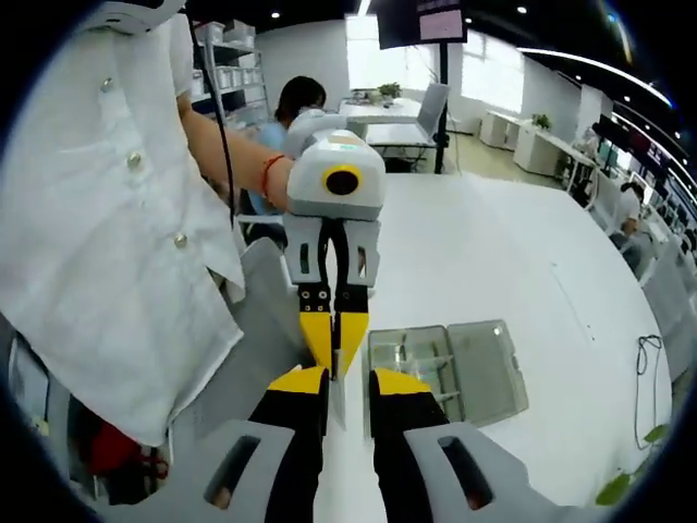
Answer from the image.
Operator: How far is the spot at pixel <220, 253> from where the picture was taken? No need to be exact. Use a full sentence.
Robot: Looking through the camera, the spot at pixel <220, 253> is about 22cm away.
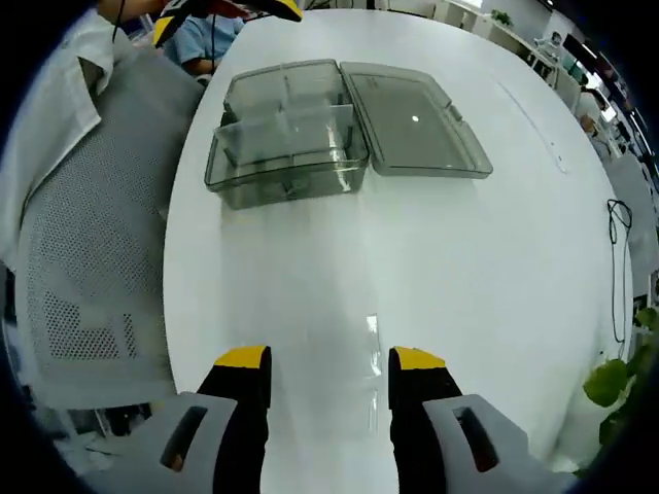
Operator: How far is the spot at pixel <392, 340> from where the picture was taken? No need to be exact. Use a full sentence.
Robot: Looking through the camera, the spot at pixel <392, 340> is about 14cm away.
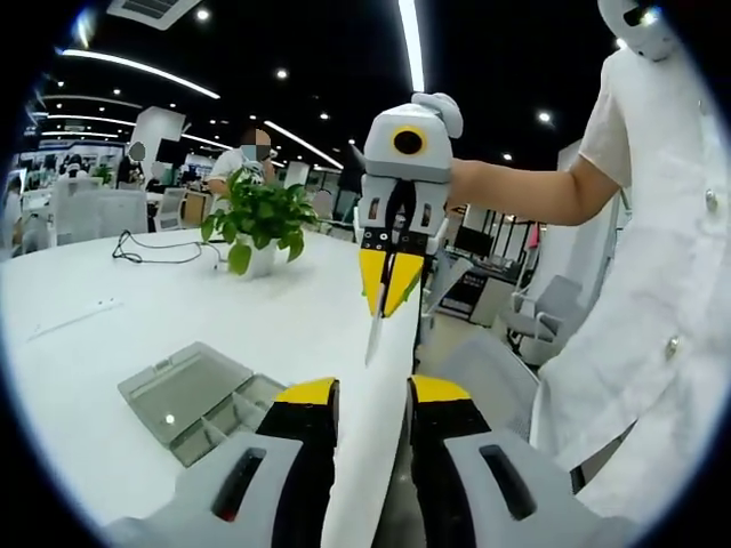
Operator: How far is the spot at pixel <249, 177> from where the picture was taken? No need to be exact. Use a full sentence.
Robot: Looking through the camera, the spot at pixel <249, 177> is about 63cm away.
